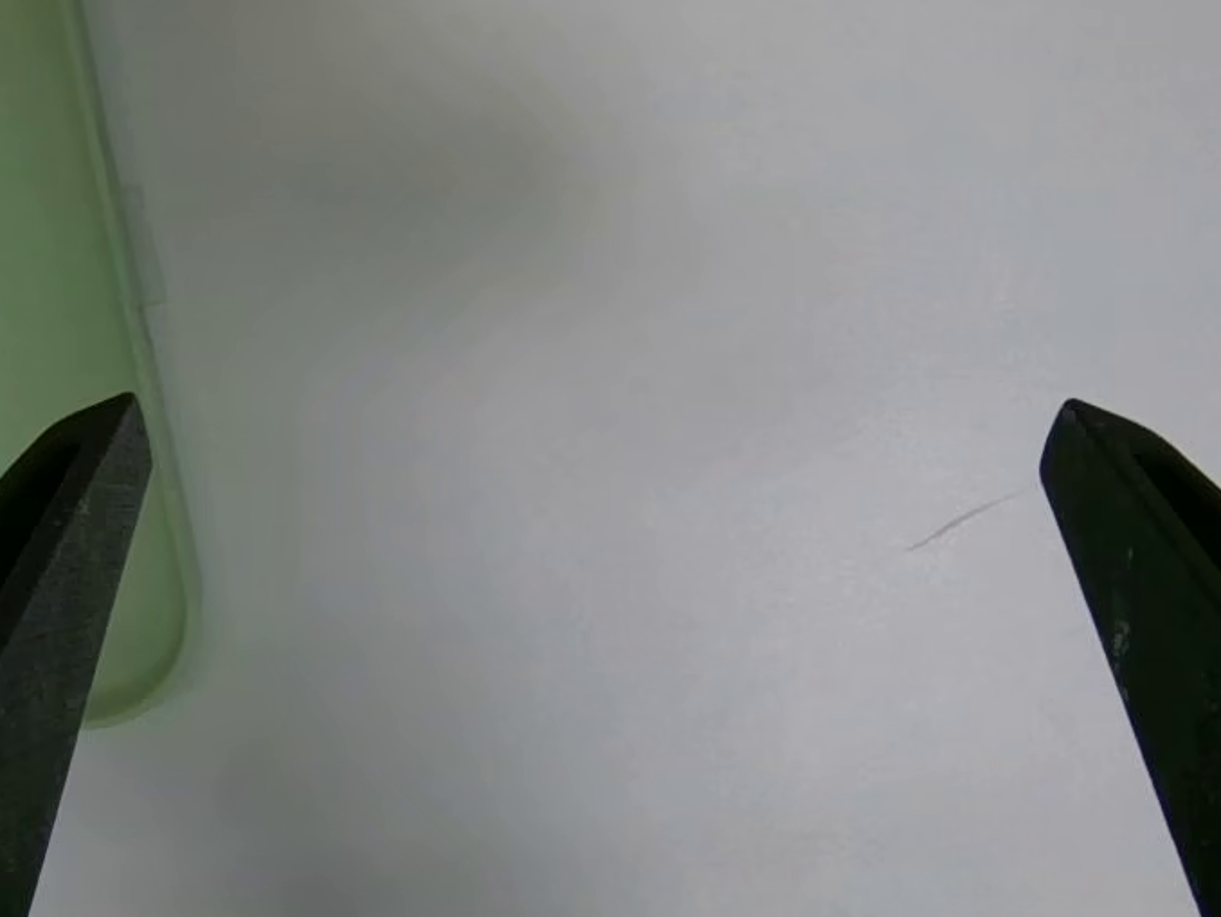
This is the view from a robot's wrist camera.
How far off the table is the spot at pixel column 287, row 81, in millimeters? It's 0 mm up.
